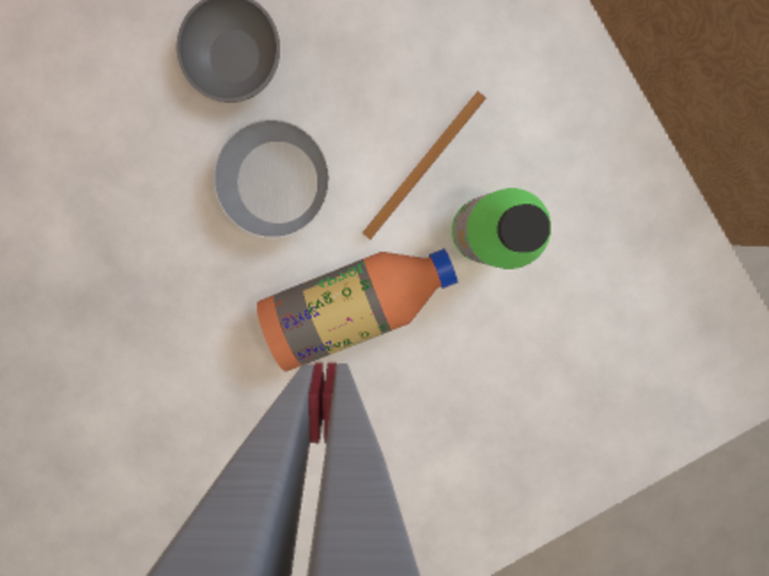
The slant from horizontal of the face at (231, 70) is 0°.
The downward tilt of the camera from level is 85°.
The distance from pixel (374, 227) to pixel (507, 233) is 15cm.
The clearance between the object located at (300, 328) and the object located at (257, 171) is 4cm.
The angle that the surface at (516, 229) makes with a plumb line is 90°.
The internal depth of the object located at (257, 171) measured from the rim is 3cm.
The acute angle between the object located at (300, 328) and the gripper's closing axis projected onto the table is 21°.
